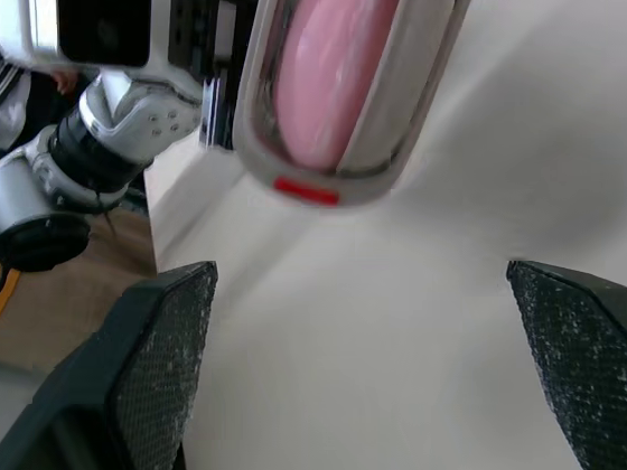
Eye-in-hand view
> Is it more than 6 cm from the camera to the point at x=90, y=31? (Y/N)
Y
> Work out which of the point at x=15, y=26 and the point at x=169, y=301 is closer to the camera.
point at x=169, y=301
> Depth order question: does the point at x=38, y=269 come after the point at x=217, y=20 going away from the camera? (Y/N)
Y
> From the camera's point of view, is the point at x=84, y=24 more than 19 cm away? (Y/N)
N
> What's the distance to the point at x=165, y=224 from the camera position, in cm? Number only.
46.2
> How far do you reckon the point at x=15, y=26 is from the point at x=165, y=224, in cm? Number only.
33.0
